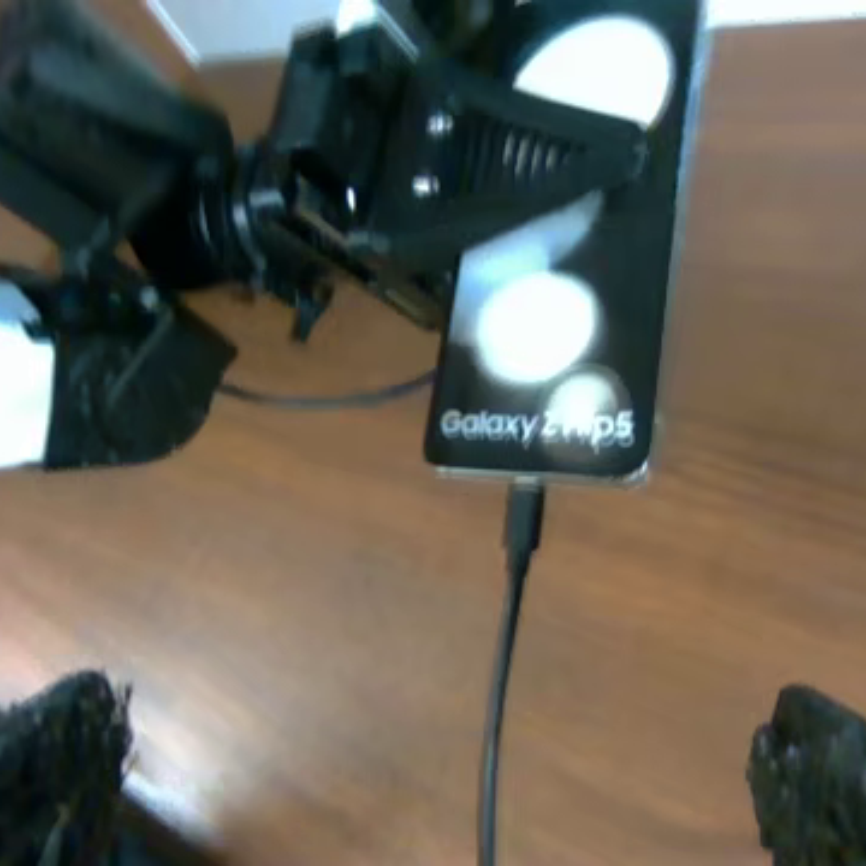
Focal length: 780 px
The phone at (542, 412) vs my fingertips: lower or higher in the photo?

higher

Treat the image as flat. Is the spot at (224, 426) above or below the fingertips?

above

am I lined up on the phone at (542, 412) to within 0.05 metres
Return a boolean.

true

